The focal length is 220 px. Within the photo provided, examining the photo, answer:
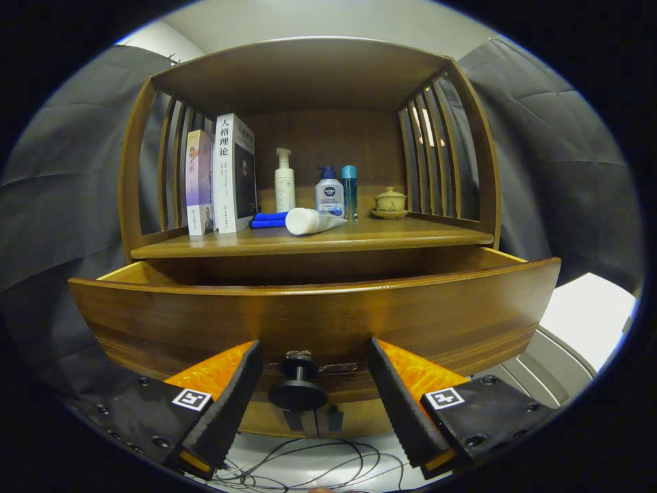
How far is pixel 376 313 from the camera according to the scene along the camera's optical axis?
0.135 m

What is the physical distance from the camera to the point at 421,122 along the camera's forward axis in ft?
1.352

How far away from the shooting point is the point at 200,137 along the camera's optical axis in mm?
332

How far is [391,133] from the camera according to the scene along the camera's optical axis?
55.2cm

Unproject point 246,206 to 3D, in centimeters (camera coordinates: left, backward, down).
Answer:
(16.8, -43.2, -9.6)

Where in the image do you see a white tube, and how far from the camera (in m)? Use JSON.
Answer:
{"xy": [313, 221], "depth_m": 0.286}

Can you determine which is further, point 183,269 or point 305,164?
point 305,164

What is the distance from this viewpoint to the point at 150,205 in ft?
2.170

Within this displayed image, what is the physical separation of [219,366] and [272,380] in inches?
2.46

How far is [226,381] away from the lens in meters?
0.083

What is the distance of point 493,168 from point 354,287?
0.947 feet

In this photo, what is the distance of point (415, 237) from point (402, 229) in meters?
0.079

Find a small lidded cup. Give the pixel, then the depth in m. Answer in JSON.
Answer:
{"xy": [390, 203], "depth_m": 0.481}

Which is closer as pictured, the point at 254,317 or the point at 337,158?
the point at 254,317

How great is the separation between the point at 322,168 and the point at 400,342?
0.432 metres

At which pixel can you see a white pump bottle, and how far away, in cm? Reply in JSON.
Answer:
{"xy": [285, 182], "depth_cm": 46.5}

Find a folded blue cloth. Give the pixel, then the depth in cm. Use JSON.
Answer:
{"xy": [268, 218], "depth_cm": 41.7}

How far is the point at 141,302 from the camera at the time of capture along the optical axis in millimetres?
123

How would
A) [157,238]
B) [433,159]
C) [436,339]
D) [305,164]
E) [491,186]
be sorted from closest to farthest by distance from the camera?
[436,339], [491,186], [157,238], [433,159], [305,164]

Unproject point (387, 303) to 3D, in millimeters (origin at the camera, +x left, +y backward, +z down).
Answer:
(-38, -134, 41)

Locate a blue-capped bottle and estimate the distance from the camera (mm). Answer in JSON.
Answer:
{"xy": [329, 192], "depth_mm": 465}

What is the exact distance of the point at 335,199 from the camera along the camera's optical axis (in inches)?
18.52
